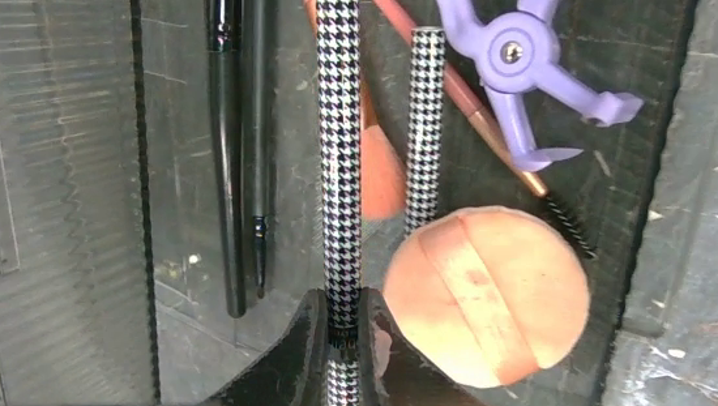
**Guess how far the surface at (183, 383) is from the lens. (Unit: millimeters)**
284mm

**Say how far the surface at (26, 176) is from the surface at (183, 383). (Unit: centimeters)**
18.6cm

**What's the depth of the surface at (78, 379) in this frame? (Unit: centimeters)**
15.7cm

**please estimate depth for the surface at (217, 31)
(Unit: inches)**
7.3in

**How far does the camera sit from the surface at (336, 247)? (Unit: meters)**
0.128m

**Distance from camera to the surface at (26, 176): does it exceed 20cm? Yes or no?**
no

